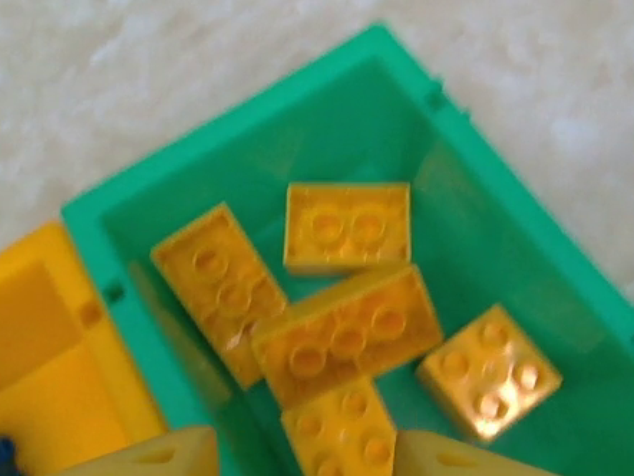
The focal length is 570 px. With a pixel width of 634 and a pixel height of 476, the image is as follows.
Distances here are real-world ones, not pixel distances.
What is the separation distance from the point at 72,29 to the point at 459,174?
0.228m

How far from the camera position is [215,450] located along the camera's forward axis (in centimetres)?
9.0

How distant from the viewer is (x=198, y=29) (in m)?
0.285

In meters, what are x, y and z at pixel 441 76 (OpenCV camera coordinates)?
(0.057, -0.075, 0.265)

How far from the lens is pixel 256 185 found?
0.671 feet

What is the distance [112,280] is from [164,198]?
32 mm

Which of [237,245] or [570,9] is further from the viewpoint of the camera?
[570,9]

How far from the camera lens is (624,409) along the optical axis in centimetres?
16.3

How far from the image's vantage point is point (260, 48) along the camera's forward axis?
27.9 cm

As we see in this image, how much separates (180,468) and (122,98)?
238 millimetres

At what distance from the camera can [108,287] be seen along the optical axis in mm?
161

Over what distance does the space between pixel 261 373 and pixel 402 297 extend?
2.42 inches

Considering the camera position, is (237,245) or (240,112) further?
(237,245)

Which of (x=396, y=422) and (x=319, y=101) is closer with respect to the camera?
(x=319, y=101)

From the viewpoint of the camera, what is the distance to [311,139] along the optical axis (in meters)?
0.199

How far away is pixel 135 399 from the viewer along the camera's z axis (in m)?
0.151

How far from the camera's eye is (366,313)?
20.1 cm

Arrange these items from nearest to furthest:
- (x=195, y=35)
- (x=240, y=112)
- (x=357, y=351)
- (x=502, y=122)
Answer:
(x=240, y=112) → (x=357, y=351) → (x=502, y=122) → (x=195, y=35)

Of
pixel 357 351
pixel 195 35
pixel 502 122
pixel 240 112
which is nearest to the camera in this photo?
pixel 240 112

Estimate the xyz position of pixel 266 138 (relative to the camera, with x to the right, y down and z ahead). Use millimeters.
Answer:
(-17, -32, 184)

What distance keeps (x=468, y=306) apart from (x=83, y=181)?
182 millimetres

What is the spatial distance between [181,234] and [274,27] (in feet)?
0.442

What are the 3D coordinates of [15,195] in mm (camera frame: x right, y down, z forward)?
(-144, -20, 264)
